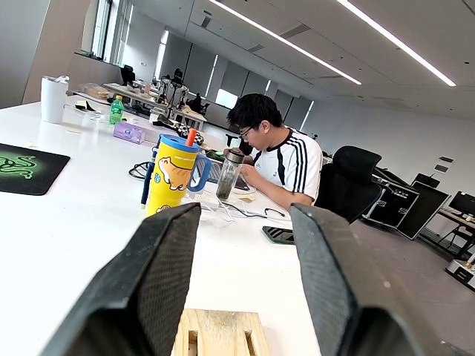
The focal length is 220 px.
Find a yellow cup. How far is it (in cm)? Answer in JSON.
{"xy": [175, 159], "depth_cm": 44.9}
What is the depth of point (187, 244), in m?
0.084
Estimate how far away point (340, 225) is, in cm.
6.9
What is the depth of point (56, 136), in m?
0.751
